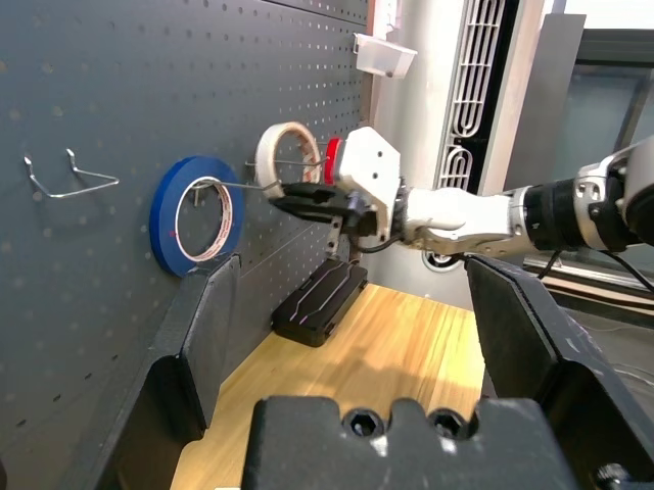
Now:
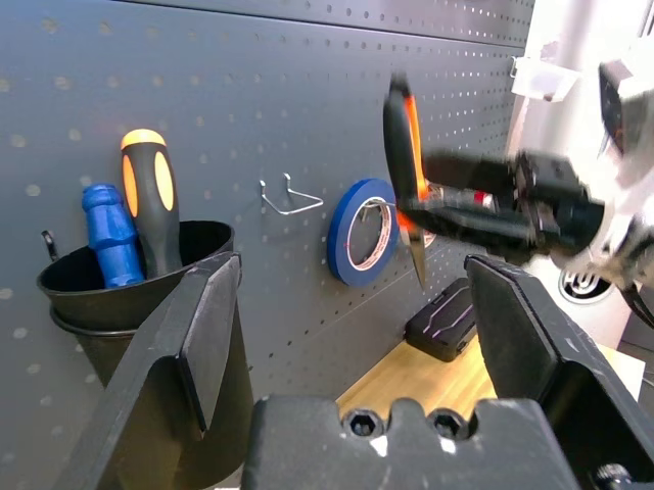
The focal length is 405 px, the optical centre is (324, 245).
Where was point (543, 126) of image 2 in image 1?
[393, 105]
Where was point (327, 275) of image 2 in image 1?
[157, 271]
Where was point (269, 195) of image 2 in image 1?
[42, 176]
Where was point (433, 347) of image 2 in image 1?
[302, 334]
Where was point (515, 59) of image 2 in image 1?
[356, 35]
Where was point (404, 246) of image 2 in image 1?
[255, 231]
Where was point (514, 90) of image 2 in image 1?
[358, 66]
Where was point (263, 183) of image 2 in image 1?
[28, 160]
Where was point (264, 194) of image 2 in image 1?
[32, 175]
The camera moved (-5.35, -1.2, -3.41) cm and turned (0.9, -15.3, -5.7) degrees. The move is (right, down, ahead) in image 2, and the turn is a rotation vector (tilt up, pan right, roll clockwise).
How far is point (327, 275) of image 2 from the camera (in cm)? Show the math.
Same point in image 1: (157, 271)
Lens distortion: small
Corrected for the turn = (157, 271) rotated by (-0.9, 15.3, 5.7) degrees = (271, 265)
Shift in x = 271 − 327 = -56 px
Pixels from centre = 271 − 324 = -53 px
Depth = (focal length × move right − pixels from centre × move ahead) / shift = (405 × (-5.35) − (-53) × (-3.41)) / (-56) = (-2166.75 − 180.73) / (-56) = -2347.48 / (-56) = 41.9 cm
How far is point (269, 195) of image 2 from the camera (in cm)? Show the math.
Same point in image 1: (42, 176)
Lens distortion: small
Corrected for the turn = (42, 176) rotated by (-0.9, 15.3, 5.7) degrees = (187, 172)
Shift in x = 187 − 269 = -82 px
Pixels from centre = 187 − 324 = -137 px
Depth = (focal length × move right − pixels from centre × move ahead) / shift = (405 × (-5.35) − (-137) × (-3.41)) / (-82) = (-2166.75 − 467.17) / (-82) = -2633.92 / (-82) = 32.1 cm
